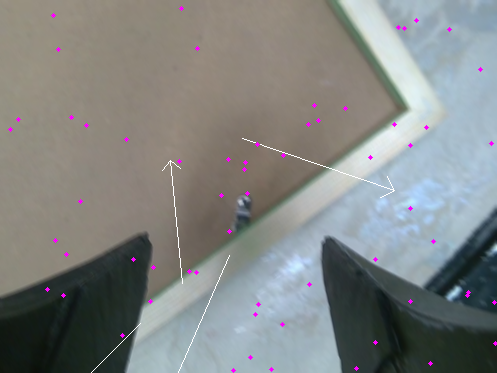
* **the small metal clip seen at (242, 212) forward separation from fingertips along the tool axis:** 0.03 m.
